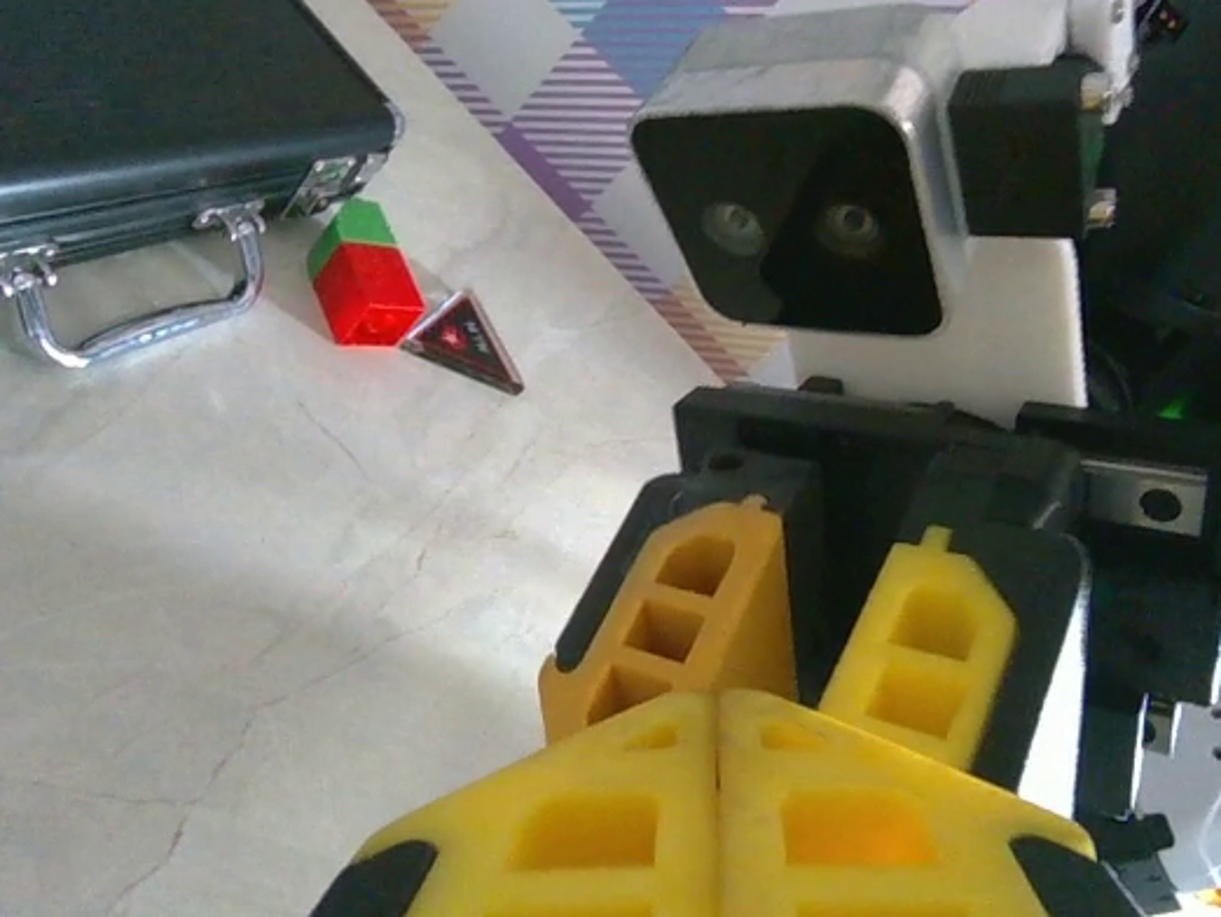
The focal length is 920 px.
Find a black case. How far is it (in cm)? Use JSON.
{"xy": [157, 87], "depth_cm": 35.3}
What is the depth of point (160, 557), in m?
0.316
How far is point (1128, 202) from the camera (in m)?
0.182
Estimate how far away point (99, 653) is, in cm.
28.6
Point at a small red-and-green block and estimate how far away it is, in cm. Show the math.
Location: (366, 288)
Edges: (335, 220), (389, 344)
Apparent size = √((389 − 335)² + (344 − 220)²) = 135 px
Physical size ≈ 6.3 cm
Distance from the camera = focal length × physical size / apparent size = 920 × 6.3 / 135 = 42.9 cm
